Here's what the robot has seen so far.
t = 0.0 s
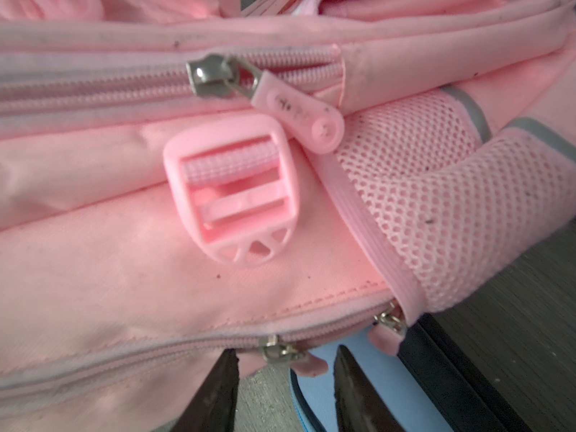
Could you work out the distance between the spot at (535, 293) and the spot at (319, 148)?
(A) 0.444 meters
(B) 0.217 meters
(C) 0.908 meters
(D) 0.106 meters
(B) 0.217 meters

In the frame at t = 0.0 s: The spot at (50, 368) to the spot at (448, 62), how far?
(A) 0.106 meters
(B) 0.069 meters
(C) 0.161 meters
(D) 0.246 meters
(C) 0.161 meters

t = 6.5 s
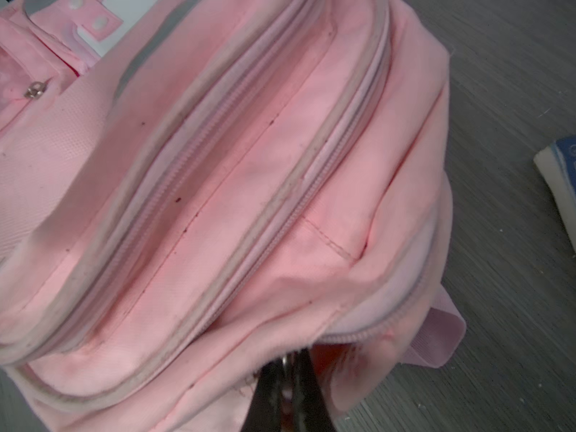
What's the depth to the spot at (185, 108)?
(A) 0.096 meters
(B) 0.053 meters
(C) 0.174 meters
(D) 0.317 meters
(A) 0.096 meters

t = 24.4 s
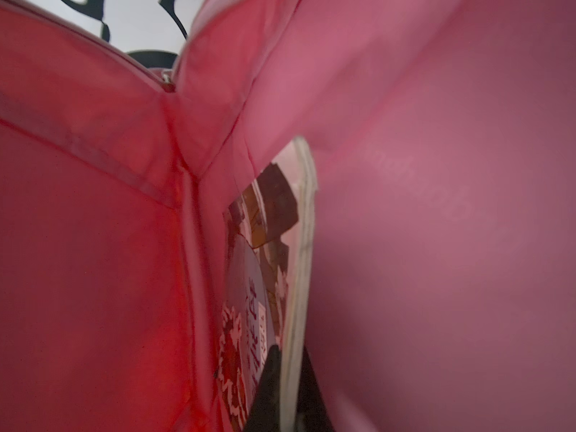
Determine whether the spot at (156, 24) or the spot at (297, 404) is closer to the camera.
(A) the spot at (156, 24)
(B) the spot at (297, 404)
(B) the spot at (297, 404)

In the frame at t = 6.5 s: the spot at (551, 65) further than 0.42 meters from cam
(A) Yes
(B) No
(B) No

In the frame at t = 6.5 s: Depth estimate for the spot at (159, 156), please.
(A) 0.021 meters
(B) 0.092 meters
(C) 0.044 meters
(B) 0.092 meters

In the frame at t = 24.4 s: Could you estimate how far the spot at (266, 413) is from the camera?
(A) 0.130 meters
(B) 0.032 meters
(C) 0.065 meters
(C) 0.065 meters

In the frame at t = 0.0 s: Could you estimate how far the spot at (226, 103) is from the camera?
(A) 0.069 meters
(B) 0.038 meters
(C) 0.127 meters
(A) 0.069 meters

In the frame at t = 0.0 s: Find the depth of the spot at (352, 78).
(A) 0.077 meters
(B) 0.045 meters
(A) 0.077 meters

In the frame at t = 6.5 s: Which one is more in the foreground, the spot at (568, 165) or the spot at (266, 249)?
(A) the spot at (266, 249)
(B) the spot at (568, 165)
(A) the spot at (266, 249)

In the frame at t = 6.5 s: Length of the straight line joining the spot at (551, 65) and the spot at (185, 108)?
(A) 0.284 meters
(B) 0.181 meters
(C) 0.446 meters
(A) 0.284 meters

